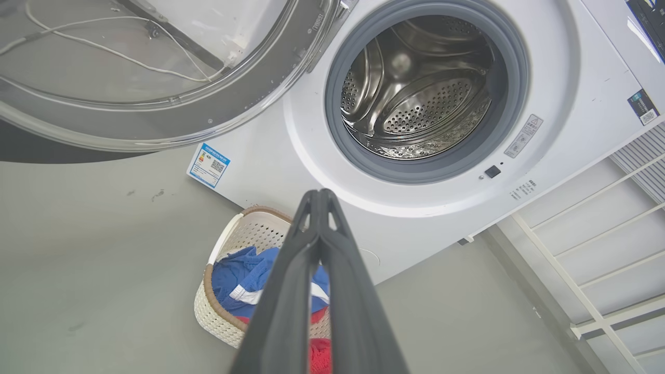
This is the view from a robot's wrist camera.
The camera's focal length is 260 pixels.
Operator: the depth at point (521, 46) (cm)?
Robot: 37.6 centimeters
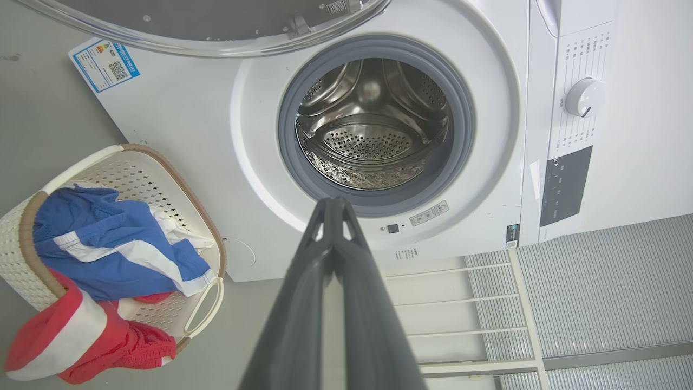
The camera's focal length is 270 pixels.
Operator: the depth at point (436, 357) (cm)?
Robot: 184.6 centimeters
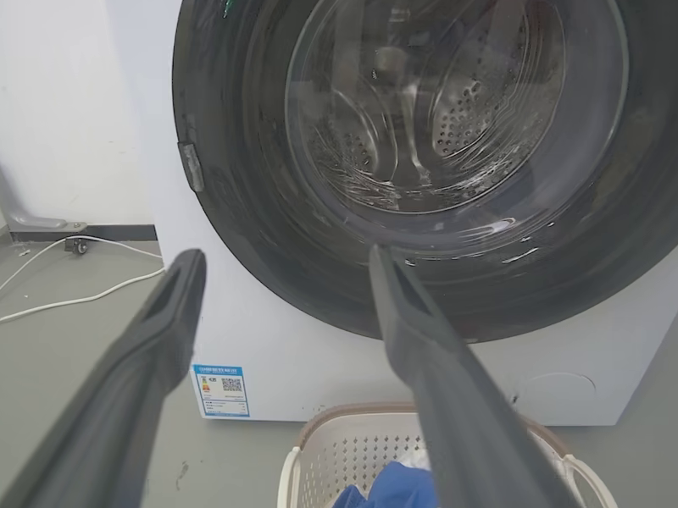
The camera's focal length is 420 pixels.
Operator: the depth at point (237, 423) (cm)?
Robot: 65.4 centimeters
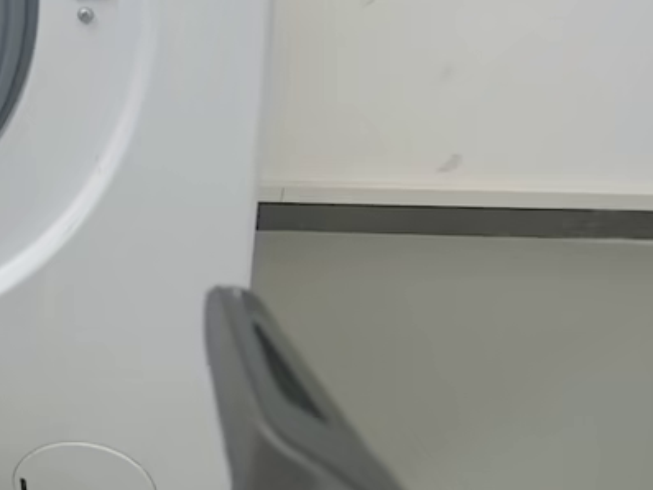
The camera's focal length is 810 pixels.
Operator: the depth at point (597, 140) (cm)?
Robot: 118.8 centimeters
